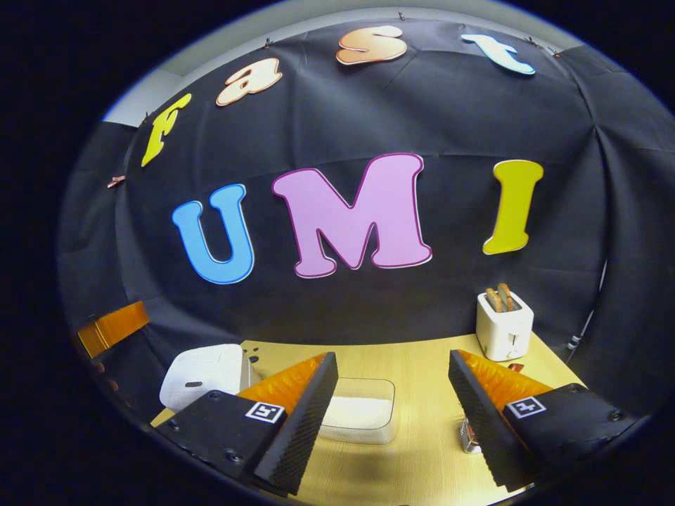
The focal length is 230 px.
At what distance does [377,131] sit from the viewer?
456mm

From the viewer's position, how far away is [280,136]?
19.51 inches

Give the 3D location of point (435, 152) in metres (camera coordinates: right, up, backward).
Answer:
(0.216, 0.272, -0.444)

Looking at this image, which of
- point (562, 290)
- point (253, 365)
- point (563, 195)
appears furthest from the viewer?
point (253, 365)

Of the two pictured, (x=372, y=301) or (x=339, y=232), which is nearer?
(x=339, y=232)

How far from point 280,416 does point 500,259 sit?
2.152 feet

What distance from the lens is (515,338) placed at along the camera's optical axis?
398 millimetres

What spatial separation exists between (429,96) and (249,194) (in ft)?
1.761

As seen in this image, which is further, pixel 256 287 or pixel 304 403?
pixel 256 287

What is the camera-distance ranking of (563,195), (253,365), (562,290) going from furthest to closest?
1. (253,365)
2. (562,290)
3. (563,195)

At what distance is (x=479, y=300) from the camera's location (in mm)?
553

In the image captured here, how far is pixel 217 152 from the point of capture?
19.84 inches

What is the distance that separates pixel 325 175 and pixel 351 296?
1.219 ft

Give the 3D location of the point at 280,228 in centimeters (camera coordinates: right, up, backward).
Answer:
(-14.6, 6.9, -56.1)

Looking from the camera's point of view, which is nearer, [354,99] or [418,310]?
[354,99]

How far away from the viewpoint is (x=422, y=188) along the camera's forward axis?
475 mm

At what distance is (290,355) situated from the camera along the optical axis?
2.366 ft

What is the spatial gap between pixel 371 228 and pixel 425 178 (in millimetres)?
186

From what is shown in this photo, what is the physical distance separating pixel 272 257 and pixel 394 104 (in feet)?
1.789

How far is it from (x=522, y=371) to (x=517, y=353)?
0.064 metres

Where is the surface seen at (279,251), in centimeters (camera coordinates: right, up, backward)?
(-15.5, 0.4, -58.5)

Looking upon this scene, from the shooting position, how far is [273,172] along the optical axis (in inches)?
20.46

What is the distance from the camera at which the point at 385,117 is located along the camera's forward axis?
0.443 m
